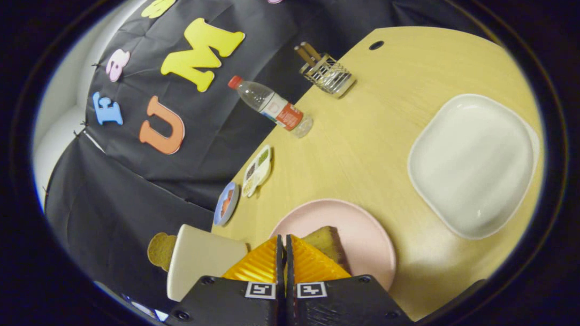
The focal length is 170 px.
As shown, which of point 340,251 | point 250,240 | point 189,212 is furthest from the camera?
point 189,212

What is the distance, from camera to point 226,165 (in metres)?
0.883

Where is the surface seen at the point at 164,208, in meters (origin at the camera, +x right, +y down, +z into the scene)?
(-0.751, 0.319, 0.792)

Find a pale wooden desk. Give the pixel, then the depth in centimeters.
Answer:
[371,124], 25.2 centimeters

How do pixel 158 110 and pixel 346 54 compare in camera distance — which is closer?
pixel 346 54

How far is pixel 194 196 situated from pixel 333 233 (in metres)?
1.005

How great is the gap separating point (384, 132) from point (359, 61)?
1.109ft

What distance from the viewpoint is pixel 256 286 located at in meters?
0.063

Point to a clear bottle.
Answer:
(271, 105)

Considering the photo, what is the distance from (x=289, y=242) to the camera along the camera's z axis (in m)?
0.124

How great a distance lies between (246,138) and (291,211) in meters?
0.629

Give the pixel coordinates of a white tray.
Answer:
(473, 162)

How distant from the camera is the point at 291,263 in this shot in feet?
0.313

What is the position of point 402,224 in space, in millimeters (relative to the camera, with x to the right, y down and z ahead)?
(114, 73, 137)

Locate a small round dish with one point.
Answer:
(226, 203)

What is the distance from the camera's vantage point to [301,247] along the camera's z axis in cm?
11.7

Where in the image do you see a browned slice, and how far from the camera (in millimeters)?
(162,251), 212 millimeters

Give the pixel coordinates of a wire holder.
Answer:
(327, 73)

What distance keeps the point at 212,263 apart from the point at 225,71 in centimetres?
76.6

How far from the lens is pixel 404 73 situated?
221 mm

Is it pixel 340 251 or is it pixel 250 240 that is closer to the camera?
pixel 340 251

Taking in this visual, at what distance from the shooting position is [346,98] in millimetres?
351

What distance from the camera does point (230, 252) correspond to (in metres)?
0.288
